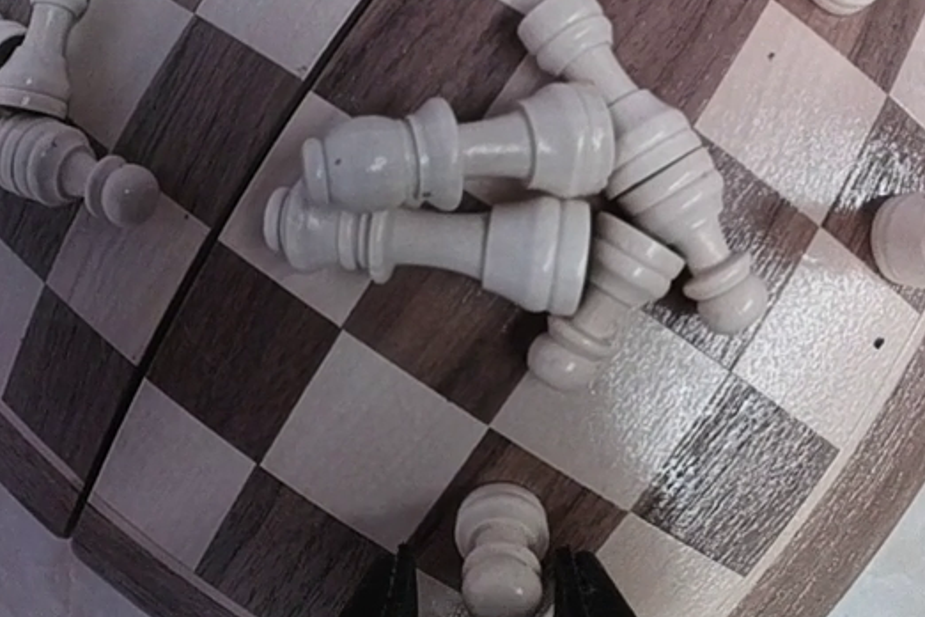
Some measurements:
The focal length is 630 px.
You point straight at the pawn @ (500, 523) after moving 0.2 centimeters to the right and 1.0 centimeters up.
